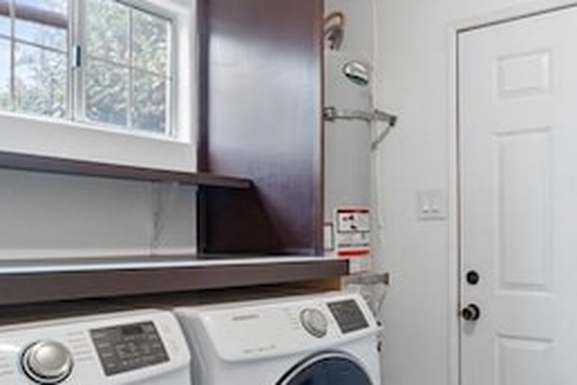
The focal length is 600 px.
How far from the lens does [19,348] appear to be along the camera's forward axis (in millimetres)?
1115

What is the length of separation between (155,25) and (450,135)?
4.25 feet

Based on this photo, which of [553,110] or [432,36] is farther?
[432,36]

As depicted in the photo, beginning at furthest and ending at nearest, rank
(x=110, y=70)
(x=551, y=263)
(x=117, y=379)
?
(x=110, y=70)
(x=551, y=263)
(x=117, y=379)

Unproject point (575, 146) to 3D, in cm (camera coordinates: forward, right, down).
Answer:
(205, 103, -16)

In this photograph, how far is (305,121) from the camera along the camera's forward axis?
2.26 metres

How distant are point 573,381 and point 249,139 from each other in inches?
60.0

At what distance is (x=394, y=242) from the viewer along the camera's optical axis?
2.56 meters

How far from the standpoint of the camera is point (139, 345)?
4.12ft

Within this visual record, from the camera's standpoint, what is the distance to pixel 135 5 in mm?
2553

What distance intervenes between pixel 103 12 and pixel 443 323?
1.80m

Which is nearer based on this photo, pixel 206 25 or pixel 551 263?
pixel 551 263

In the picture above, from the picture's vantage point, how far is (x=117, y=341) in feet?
4.05

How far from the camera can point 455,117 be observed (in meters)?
2.39

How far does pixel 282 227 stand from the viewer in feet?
7.61

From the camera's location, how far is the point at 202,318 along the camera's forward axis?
1397 millimetres

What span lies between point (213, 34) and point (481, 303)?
61.4 inches

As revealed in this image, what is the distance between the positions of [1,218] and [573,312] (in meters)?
1.95

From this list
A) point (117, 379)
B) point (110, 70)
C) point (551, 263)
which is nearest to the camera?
point (117, 379)

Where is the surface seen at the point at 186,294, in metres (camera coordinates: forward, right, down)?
(1.77, -0.28, 0.30)

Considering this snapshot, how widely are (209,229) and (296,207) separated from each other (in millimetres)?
533

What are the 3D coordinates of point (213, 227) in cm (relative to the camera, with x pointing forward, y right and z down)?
(263, -30, 15)

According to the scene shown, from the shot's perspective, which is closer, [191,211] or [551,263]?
[551,263]
